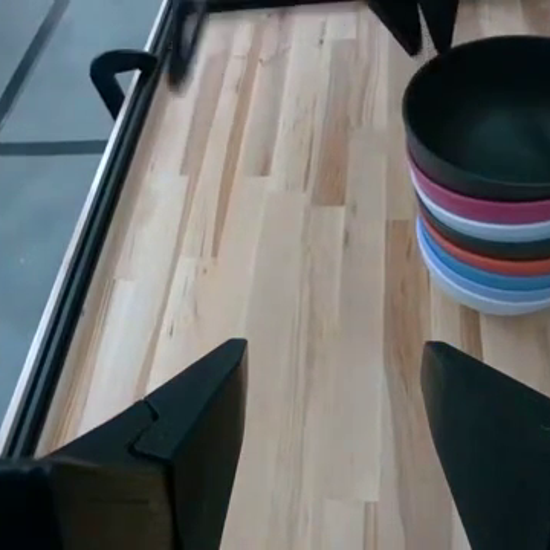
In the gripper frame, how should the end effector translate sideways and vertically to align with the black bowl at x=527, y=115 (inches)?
It's 6.5 in to the right and 1.8 in up in the gripper's frame.
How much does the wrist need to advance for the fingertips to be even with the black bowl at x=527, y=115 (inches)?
11.9 in ahead.
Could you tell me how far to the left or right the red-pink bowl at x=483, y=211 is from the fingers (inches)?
Should be 4.1 in to the right.
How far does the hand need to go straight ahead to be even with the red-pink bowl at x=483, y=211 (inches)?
8.1 in forward.
